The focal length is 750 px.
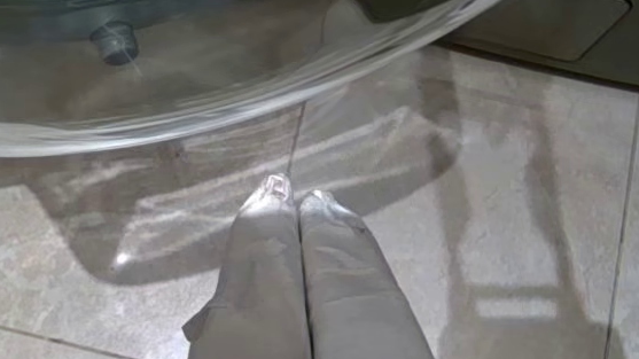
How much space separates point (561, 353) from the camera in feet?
2.388

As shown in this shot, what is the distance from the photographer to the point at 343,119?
0.779m

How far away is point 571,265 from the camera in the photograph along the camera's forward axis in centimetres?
75.8

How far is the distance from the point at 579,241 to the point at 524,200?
0.067 metres

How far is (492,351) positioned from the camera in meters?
0.721

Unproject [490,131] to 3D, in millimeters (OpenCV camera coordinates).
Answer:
(170, -46, 793)

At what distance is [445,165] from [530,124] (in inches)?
3.96

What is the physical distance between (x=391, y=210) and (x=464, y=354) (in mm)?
157

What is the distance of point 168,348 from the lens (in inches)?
26.85

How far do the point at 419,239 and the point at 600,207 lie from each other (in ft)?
0.613

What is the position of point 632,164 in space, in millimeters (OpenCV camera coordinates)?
(313, -12, 800)

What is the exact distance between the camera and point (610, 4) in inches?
27.04

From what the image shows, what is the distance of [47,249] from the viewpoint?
0.697 meters

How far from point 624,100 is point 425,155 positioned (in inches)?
8.62

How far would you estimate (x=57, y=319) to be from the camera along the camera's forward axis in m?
0.677

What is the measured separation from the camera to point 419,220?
2.474 ft

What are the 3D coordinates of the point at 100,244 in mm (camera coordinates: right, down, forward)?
(-216, 64, 706)
